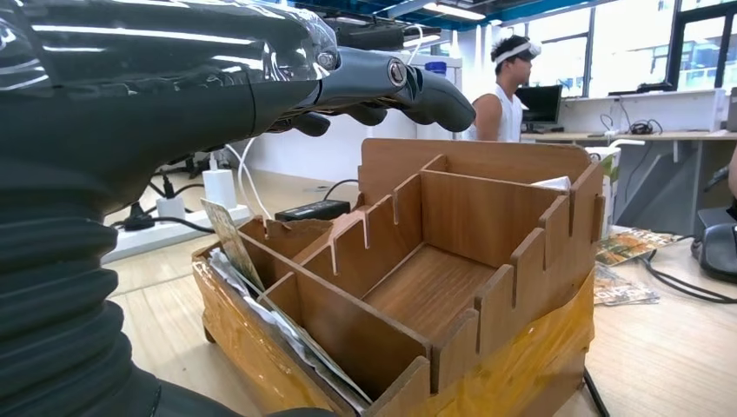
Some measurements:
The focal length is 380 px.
For this image, determine the depth of the spot at pixel (444, 164). Reply in plain English.

The spot at pixel (444, 164) lies at roughly 245 mm from the camera.

please estimate depth for the spot at pixel (423, 133)
Reply in plain English.

The distance from the camera to the spot at pixel (423, 133) is 523 mm.

depth of the spot at pixel (693, 113)
Reply in plain English.

Along the camera's viewing axis, the spot at pixel (693, 113) is 1701 mm out.

What's the distance to the spot at pixel (659, 107) from the camera position? Reply in plain English.

The range from the camera to the spot at pixel (659, 107) is 1787 mm.

Straight-line distance, the spot at pixel (444, 164) to the spot at pixel (693, 113)? Reply in plain English.

The segment joining the spot at pixel (444, 164) and the spot at pixel (693, 113) has a length of 2082 mm.

What's the 3D distance the spot at pixel (423, 133) to the spot at pixel (659, 107)? Reply in plain English.

Measured in 3D, the distance from the spot at pixel (423, 133) to the spot at pixel (659, 107) is 1862 mm.

